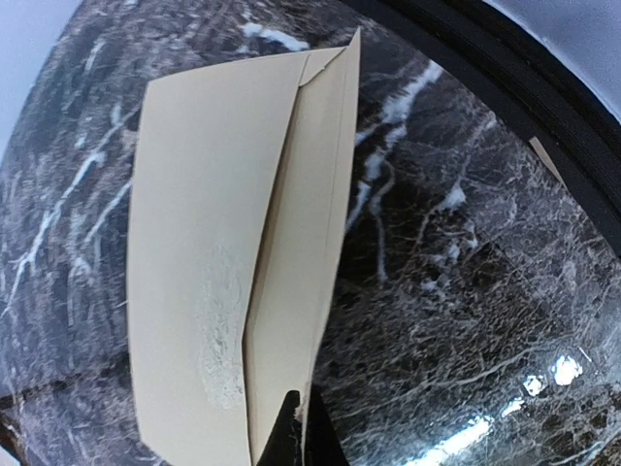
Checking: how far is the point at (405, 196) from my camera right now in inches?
4.7

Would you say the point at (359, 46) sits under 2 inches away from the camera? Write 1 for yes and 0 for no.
0

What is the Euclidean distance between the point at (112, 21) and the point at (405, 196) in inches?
9.4

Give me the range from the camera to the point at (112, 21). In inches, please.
7.3

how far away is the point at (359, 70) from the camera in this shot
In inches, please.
4.8

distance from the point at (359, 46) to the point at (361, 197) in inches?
2.5

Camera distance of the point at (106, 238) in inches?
7.0

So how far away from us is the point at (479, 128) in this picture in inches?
4.2

